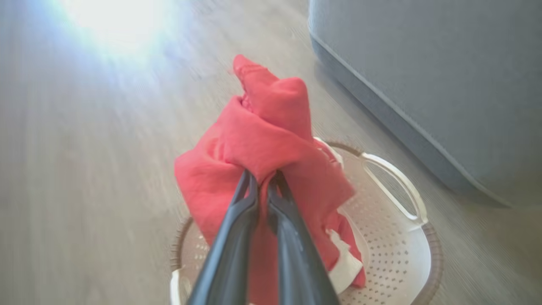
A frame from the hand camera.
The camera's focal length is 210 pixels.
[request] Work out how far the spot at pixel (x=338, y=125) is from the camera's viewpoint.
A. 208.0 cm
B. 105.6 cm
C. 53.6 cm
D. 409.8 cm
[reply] C. 53.6 cm
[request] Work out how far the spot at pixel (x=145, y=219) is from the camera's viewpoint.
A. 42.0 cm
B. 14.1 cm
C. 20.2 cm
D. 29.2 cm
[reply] A. 42.0 cm
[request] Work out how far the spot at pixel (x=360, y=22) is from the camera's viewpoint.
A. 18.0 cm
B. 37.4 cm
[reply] B. 37.4 cm
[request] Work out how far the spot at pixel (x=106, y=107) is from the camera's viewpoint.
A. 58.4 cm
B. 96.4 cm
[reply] A. 58.4 cm
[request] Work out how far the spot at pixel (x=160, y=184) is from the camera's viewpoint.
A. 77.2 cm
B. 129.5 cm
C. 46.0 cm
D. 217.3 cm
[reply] C. 46.0 cm
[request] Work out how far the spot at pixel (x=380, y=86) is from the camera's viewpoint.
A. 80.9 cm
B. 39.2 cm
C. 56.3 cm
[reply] B. 39.2 cm
